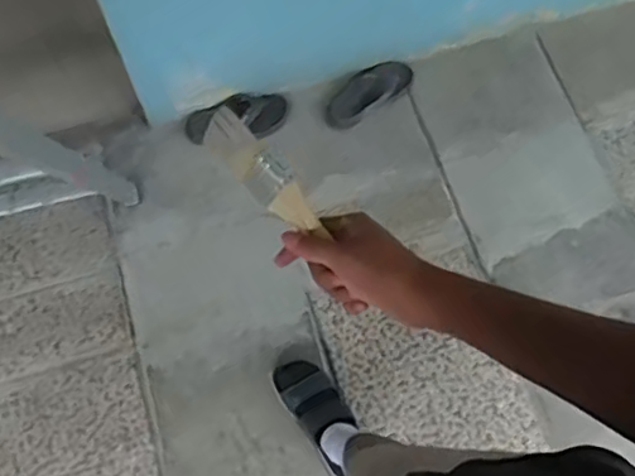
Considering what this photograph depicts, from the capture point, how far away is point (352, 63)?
1.96 meters

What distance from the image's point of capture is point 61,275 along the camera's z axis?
1.68 m

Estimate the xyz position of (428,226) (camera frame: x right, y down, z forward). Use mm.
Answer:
(276, -29, 1745)

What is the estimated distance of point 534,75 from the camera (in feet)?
6.09

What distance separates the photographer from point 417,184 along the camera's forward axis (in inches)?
69.95

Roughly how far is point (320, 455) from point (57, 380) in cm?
61.1

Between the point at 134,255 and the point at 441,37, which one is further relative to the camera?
the point at 441,37

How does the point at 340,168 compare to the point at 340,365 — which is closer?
the point at 340,365

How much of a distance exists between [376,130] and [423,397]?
670 mm

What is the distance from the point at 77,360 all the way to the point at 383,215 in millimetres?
787

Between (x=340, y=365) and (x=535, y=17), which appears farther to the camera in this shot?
(x=535, y=17)

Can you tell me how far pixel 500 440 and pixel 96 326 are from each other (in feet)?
3.07

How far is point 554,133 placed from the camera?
6.027 ft

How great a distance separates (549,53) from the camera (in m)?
1.91

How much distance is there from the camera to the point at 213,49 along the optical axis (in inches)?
70.51

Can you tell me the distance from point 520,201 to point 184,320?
2.956 feet

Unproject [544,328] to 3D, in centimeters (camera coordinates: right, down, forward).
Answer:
(16.8, 6.7, 52.5)

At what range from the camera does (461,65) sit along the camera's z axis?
1.88 meters

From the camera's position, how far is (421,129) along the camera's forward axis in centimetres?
181.8

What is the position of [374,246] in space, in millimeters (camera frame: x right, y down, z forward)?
(45, 7, 561)

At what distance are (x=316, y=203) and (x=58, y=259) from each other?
0.65 meters
